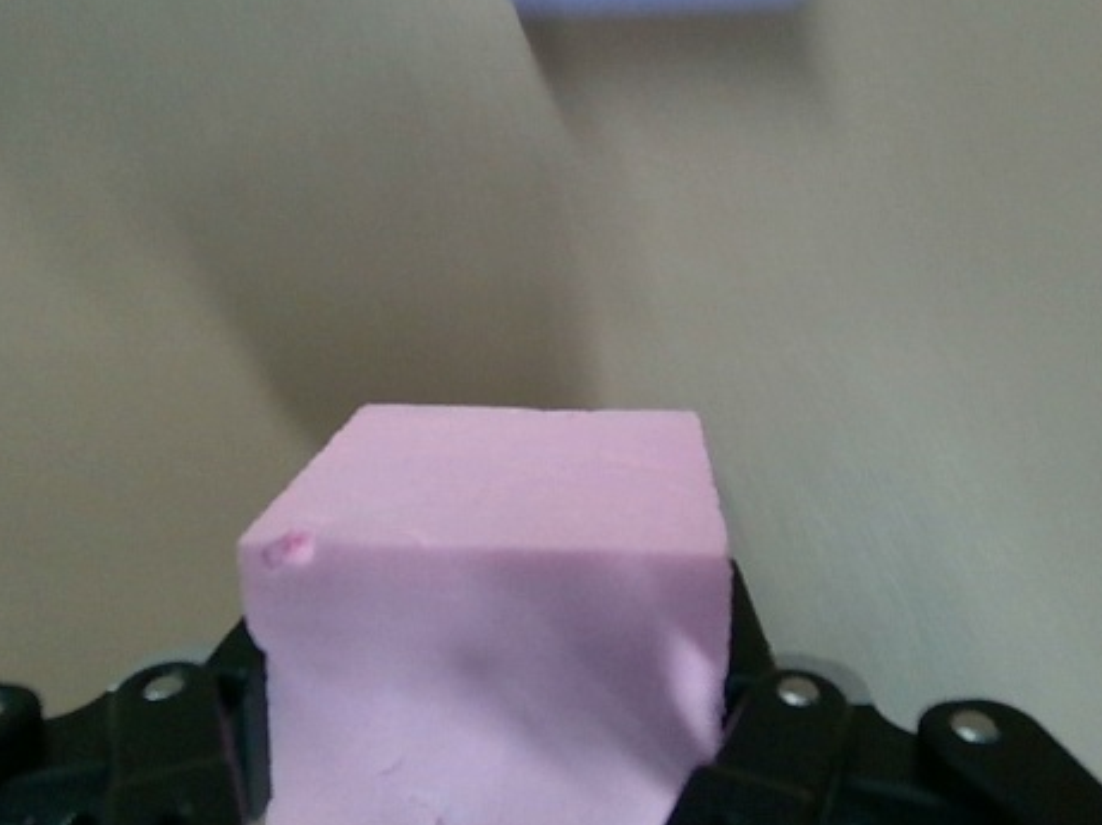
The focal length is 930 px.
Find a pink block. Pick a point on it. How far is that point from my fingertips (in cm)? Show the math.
Where the fingertips would meet: at (513, 628), depth ≈ 16.4 cm
Pink block: at (486, 589), depth ≈ 11.6 cm
Ahead = object depth - fingertip depth = 11.6 - 16.4 = -4.8 cm
Right of the fingertips ≈ 0.0 cm
Down from the fingertips ≈ -2.3 cm
Total distance = sqrt(ahead^2 + right^2 + down^2) = sqrt((-4.8)^2 + 0.0^2 + (-2.3)^2) = 5.3 cm
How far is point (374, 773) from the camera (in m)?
0.122
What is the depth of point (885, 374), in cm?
23.0
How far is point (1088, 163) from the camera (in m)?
0.221
